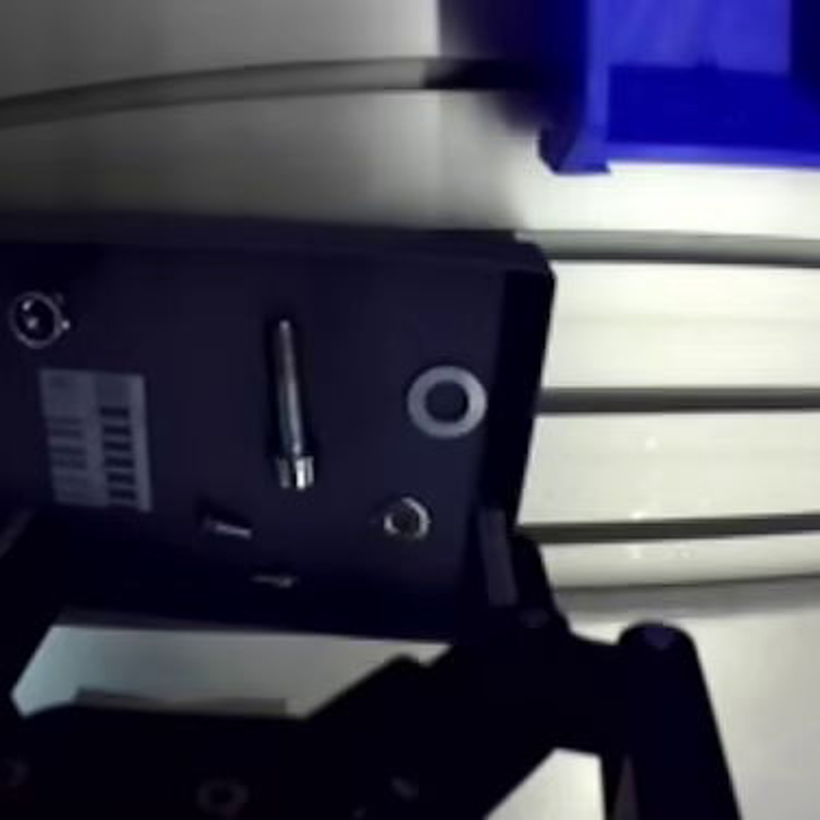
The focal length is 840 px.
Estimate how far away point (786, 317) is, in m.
0.245
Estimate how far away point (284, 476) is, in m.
0.250
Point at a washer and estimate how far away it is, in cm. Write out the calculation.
Location: (441, 376)
Opposite edges: (408, 401), (487, 401)
Span in the image = 487 - 408 = 79 px
Real span ~ 2.3 cm
Depth = focal length * real span / span in the image = 840 * 2.3 / 79 = 24.5 cm
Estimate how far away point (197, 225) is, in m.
0.219
